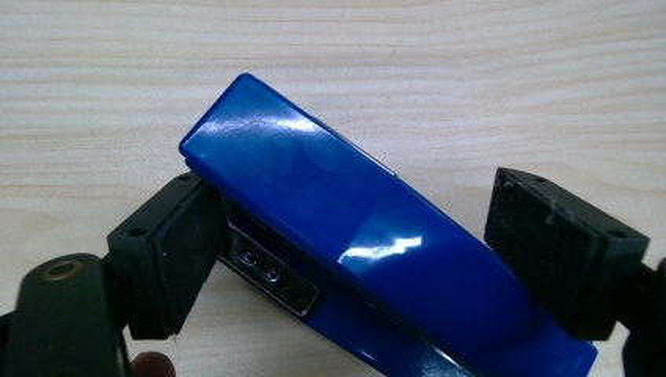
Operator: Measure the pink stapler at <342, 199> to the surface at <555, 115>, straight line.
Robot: I can't see the pink stapler here.
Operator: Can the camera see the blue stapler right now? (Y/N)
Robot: Y
